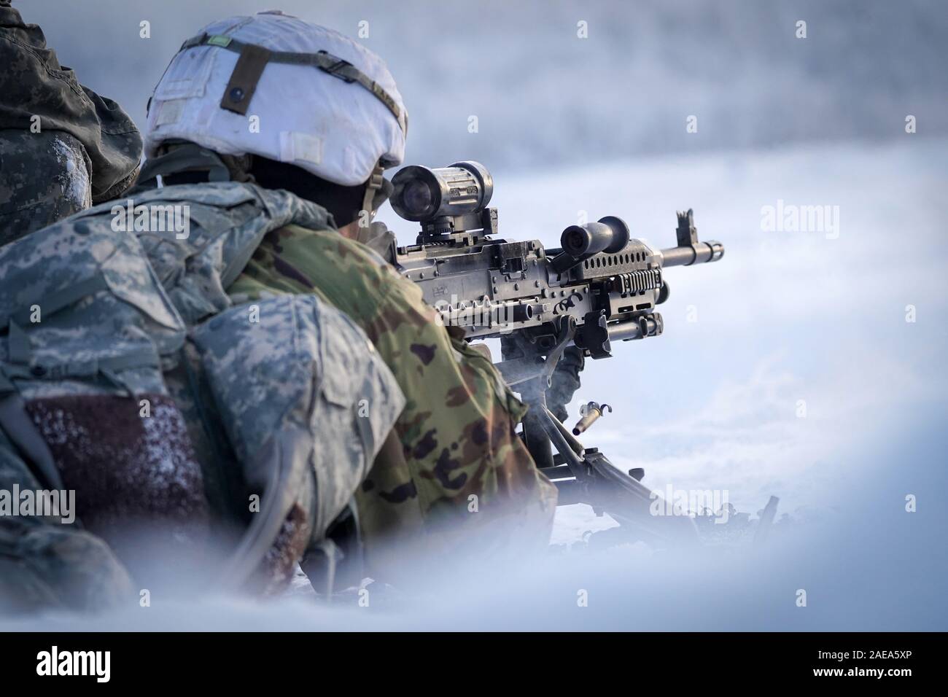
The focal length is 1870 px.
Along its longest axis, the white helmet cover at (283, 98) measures 0.23 m.
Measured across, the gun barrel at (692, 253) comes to 0.03 m.
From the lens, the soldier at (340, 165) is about 1.76 m away.
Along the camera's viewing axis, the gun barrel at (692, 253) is 3.12 m out.
